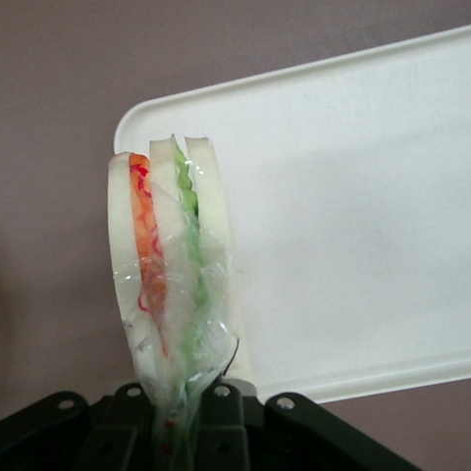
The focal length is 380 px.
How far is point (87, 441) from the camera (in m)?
0.088
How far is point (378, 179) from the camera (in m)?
0.293
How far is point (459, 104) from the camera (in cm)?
28.0
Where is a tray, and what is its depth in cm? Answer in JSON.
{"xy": [375, 166], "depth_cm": 29.1}
